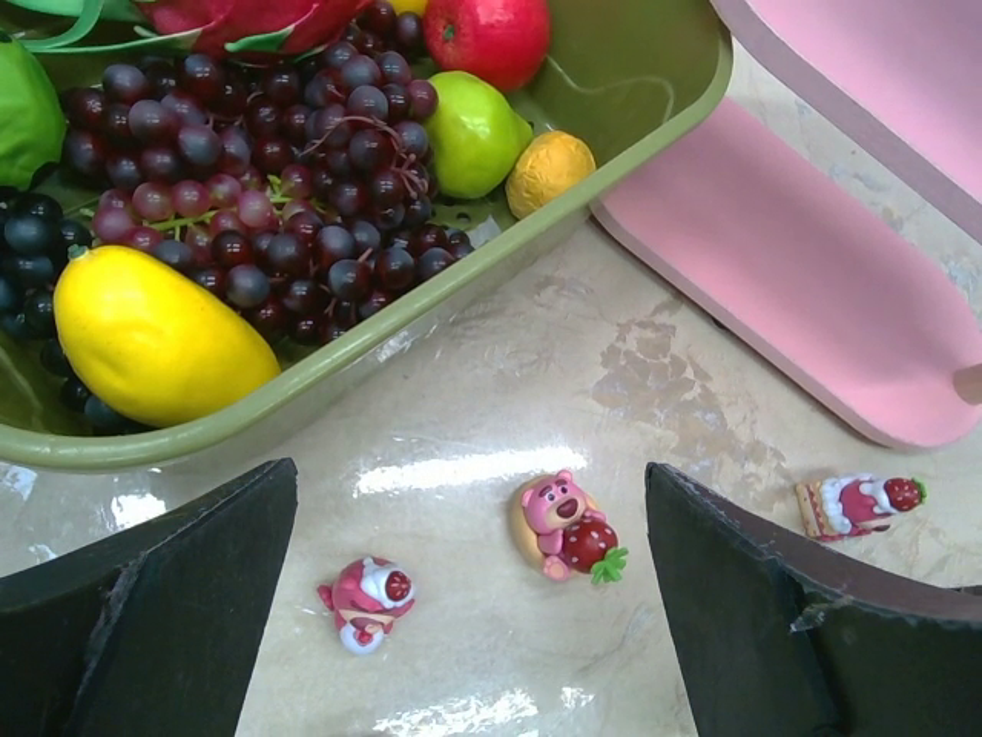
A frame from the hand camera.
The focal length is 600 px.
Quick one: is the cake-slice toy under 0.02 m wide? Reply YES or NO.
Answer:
NO.
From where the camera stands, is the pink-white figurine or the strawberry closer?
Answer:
The pink-white figurine.
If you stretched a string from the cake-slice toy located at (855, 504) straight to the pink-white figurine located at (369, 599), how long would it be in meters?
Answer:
About 0.317 m.
